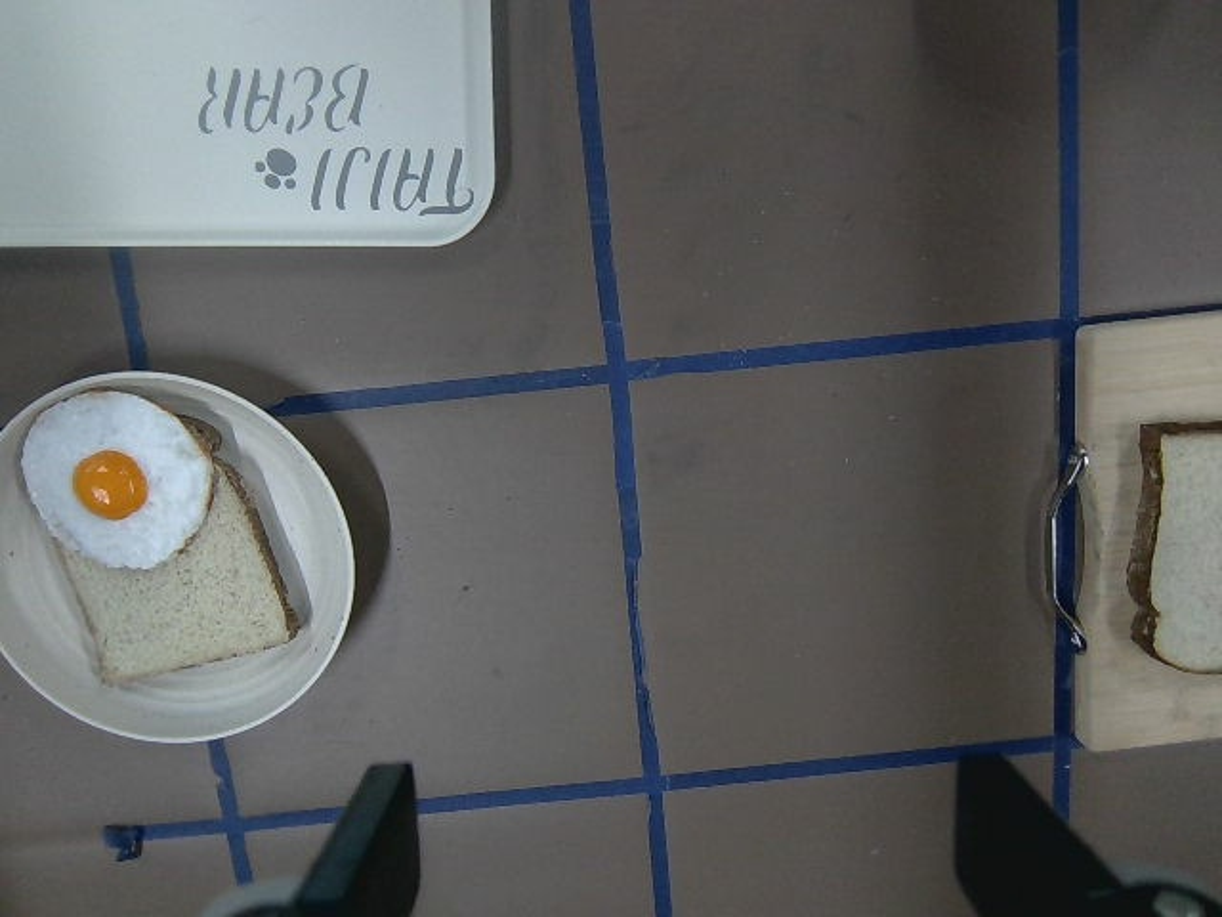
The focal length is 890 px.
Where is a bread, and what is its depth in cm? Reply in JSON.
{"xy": [1177, 539], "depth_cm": 45.7}
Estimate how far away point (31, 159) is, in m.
0.437
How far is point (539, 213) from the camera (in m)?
0.445
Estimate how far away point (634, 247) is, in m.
0.449
